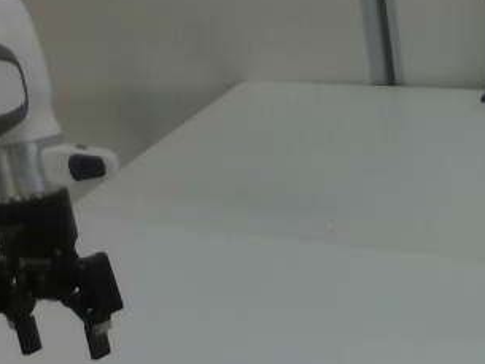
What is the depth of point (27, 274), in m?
0.935
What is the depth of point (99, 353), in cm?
94.1
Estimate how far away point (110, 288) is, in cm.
92.3
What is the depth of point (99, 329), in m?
0.932
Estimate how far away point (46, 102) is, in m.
0.892
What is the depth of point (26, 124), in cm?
86.8
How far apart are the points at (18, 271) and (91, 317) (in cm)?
9.2
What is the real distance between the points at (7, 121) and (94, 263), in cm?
15.5
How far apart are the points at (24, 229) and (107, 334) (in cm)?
12.7
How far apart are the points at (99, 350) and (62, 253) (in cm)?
10.0
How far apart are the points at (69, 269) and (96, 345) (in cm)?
7.9
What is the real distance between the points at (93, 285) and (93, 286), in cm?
0.2
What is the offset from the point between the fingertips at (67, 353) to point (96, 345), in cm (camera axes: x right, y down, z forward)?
3.8, -1.0, -3.3
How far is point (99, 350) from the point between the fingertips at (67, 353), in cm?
5.3
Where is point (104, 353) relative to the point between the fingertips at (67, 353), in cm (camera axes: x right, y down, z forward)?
4.5, -0.2, -3.0
